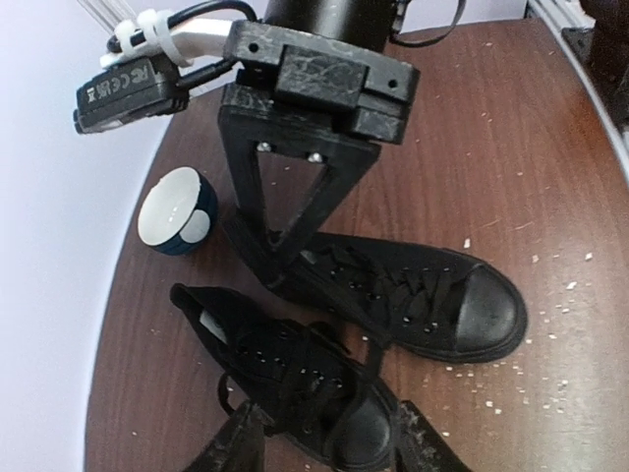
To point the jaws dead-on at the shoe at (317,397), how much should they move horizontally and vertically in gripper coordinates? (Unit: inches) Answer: 0.2 inches left, 4.3 inches down.
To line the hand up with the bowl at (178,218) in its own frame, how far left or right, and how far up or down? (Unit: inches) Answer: 6.7 inches left, 1.2 inches down.
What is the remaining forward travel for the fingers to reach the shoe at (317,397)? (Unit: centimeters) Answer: Approximately 9.8 centimeters.
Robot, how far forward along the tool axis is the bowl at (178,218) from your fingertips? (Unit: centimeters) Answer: Approximately 27.0 centimeters.
